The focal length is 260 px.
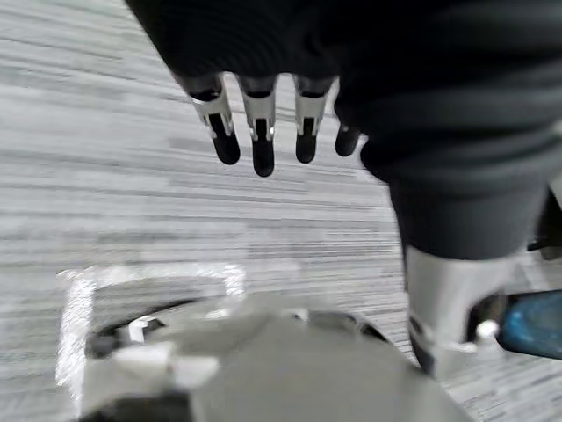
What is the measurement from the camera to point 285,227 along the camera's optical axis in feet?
2.114

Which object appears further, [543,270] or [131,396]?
[543,270]

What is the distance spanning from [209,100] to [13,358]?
0.562 metres

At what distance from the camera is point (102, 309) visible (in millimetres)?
468

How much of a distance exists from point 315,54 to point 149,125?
0.629 m

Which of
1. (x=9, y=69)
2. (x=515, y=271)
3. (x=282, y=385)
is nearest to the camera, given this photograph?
(x=282, y=385)

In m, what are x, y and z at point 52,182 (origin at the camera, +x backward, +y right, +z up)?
(-0.487, -0.437, 0.067)

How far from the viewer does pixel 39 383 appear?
1.350ft

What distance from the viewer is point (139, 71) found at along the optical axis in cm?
60.5

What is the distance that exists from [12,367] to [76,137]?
0.410m

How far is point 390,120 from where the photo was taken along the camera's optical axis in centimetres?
4.8

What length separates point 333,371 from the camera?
0.129 meters

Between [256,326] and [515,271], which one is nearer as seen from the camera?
[256,326]

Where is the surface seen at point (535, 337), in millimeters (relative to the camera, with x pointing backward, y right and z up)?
(-696, 659, -316)

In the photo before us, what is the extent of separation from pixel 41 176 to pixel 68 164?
47mm

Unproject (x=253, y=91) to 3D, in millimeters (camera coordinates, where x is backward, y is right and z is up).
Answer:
(-124, -16, 59)

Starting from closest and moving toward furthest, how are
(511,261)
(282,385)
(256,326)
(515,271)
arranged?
(511,261) < (282,385) < (256,326) < (515,271)

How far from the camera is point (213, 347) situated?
0.585ft

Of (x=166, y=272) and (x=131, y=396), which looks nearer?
(x=131, y=396)

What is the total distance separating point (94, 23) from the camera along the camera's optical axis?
0.595 meters

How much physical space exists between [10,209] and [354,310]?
28.49 inches

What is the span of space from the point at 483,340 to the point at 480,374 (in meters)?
0.954

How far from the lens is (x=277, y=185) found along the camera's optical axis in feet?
2.185
